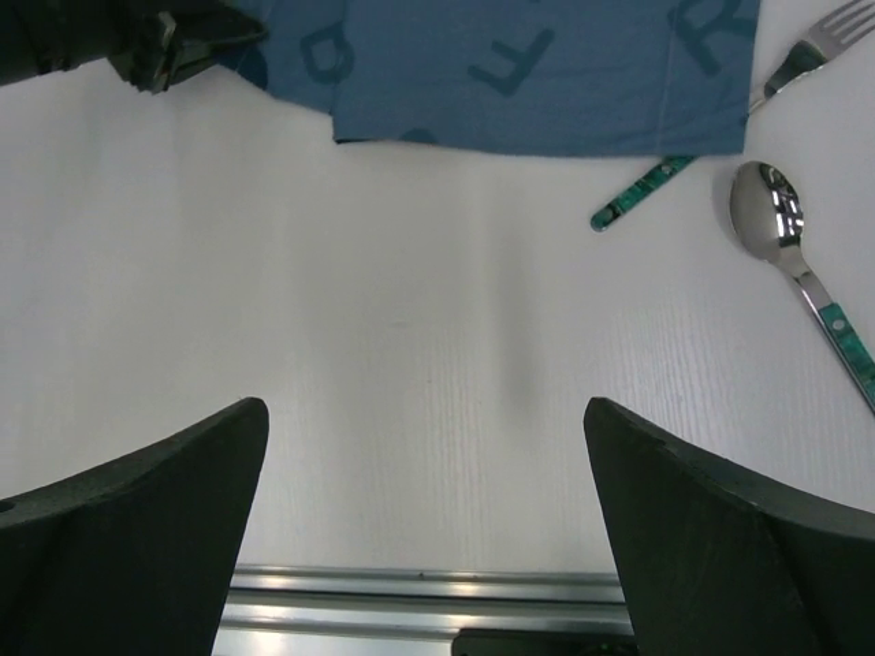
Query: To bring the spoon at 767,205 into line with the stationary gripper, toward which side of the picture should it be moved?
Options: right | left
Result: left
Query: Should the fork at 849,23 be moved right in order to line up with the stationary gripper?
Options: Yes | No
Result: No
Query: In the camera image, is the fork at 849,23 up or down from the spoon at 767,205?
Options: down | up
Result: up
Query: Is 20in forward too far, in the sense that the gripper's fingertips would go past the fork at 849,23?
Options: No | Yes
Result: Yes
